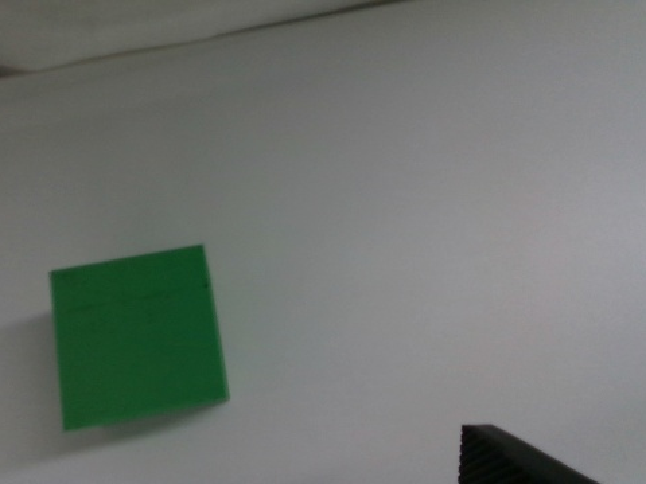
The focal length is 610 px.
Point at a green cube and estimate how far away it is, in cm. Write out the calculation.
Position in the image: (139, 335)
Edges: (56, 351), (217, 324)
Size in the image = sqrt((217 - 56)^2 + (351 - 324)^2) = 163 px
True size ≈ 5.3 cm
Depth = focal length * true size / size in the image = 610 * 5.3 / 163 = 19.8 cm
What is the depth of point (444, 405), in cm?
23.3
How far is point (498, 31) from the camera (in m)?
0.26
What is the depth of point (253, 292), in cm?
24.6
